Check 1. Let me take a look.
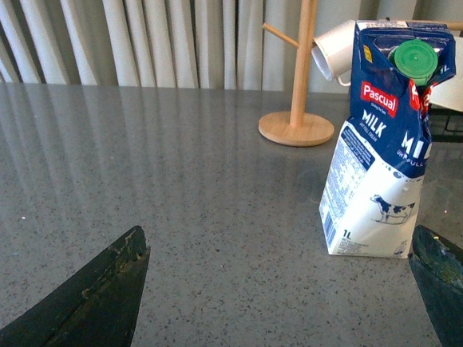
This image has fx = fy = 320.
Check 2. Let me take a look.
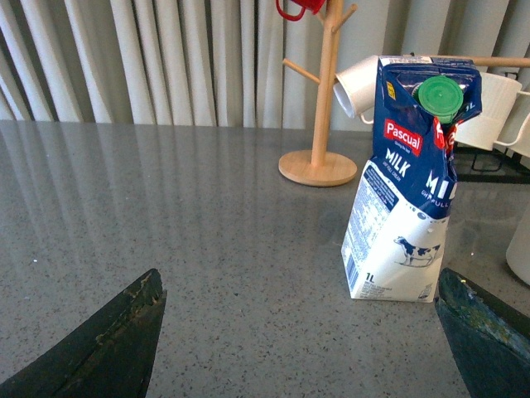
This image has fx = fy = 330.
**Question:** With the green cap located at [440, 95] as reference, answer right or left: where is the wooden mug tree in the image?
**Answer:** left

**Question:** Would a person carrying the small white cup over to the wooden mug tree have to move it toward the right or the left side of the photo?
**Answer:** left

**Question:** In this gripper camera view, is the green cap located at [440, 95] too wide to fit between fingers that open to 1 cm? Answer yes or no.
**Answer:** yes

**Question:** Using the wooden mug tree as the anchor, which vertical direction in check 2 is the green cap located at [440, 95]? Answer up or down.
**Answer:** up

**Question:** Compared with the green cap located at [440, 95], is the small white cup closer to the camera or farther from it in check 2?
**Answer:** farther

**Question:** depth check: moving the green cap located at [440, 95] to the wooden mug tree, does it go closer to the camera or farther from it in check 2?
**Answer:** farther

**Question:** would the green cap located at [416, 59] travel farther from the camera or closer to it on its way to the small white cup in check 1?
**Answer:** farther

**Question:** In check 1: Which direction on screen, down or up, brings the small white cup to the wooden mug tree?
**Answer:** down

